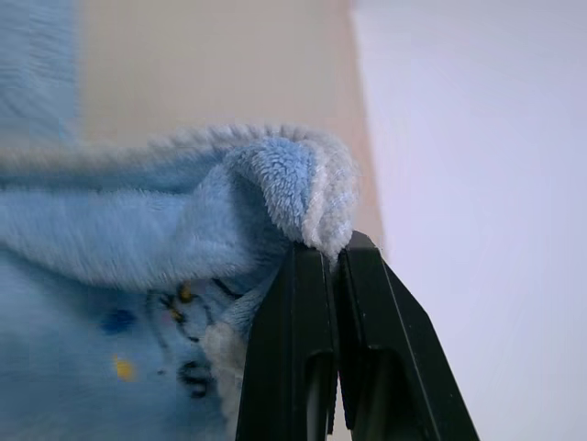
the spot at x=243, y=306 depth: 4 in.
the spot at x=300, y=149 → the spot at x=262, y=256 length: 1 in.
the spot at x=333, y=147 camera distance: 4 in.
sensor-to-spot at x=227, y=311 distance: 4 in.
